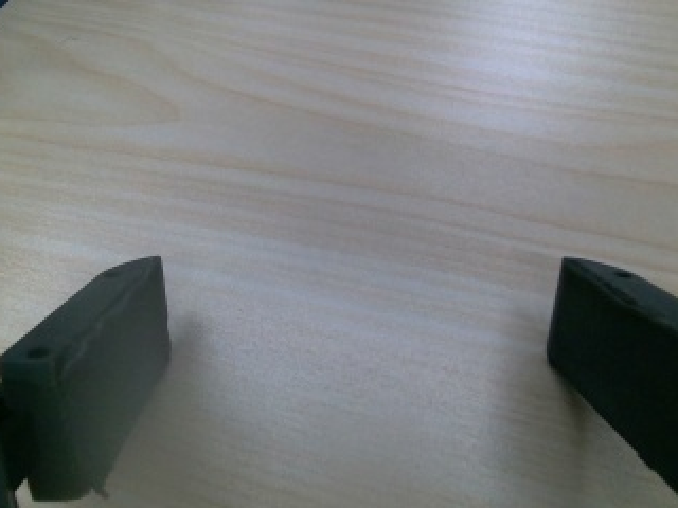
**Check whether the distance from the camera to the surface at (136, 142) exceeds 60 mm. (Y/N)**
Y

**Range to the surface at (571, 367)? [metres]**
0.088 m

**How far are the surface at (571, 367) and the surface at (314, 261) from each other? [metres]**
0.058 m

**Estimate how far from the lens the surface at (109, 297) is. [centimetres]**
7.0 cm

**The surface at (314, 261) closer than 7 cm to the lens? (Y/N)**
N

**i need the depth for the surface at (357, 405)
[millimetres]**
96 mm

